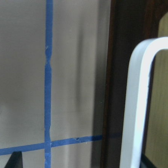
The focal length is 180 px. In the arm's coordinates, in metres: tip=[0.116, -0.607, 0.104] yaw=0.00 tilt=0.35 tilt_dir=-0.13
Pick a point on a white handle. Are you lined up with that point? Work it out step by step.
White handle: at (135, 113)
Going straight down, the gripper lands at: (44, 119)
Offset right in the image ≈ 0.044 m
Offset up in the image ≈ 0.040 m
Image right, in the arm's axes = (cos(yaw), sin(yaw)) = (cos(0.00), sin(0.00)) = (1.000, 0.000)
Image up, in the arm's axes = (-sin(yaw), cos(yaw)) = (0.000, 1.000)
Move = offset right × image right + offset up × image up = 0.044 × (1.000, 0.000) + 0.040 × (0.000, 1.000) = (0.044, 0.040) m
Goal = tip + move = (0.116, -0.607) + (0.044, 0.040) = (0.160, -0.567) m
Distance to move = √(0.044² + 0.040²) = 0.059 m
Lined up (within 0.02 m)? 0.059 ≥ 0.02, so no
